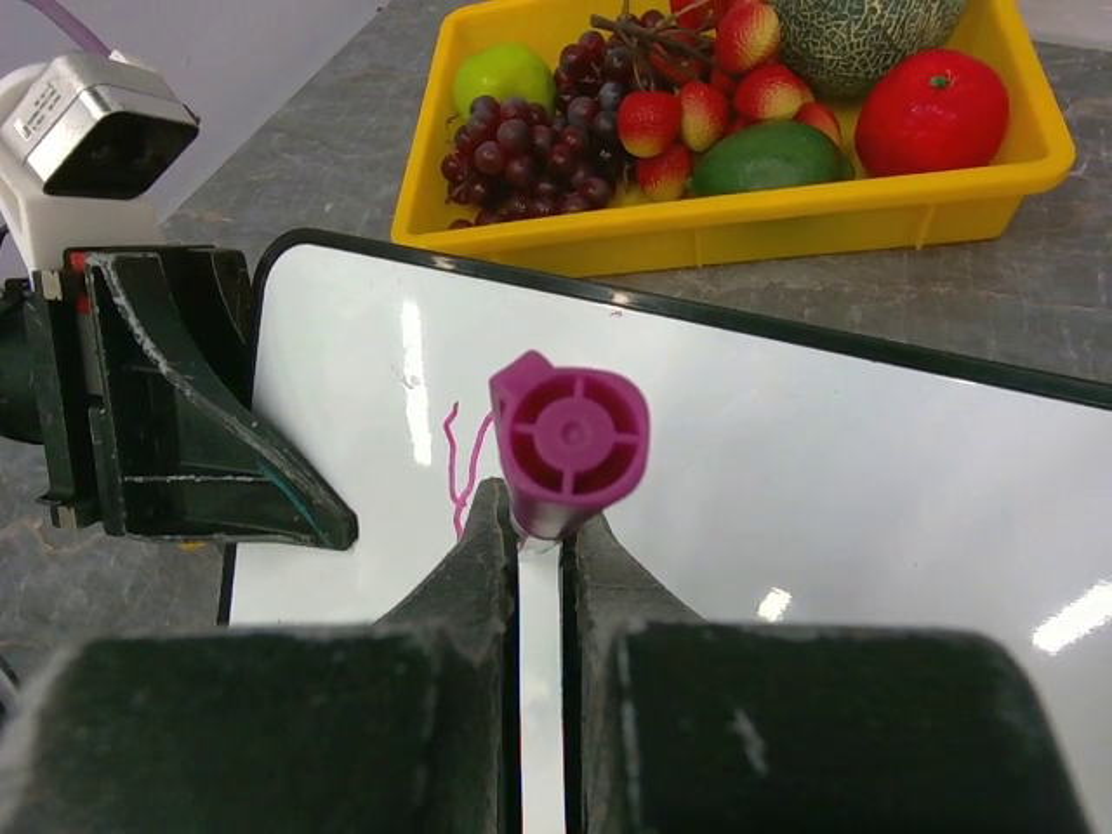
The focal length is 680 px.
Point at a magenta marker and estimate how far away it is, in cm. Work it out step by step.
Position in the image: (569, 424)
Opposite edges: (499, 453), (648, 428)
Span in pixels = √((648 - 499)² + (453 - 428)²) = 151 px
True span ≈ 1.5 cm
Distance from the camera = focal length × true span / span in pixels = 680 × 1.5 / 151 = 6.8 cm
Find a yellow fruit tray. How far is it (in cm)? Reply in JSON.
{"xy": [925, 209], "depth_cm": 36.3}
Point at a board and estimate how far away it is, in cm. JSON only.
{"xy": [840, 478], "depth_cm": 17.4}
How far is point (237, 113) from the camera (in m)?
0.653
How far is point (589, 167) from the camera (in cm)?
44.2
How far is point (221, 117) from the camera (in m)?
0.653
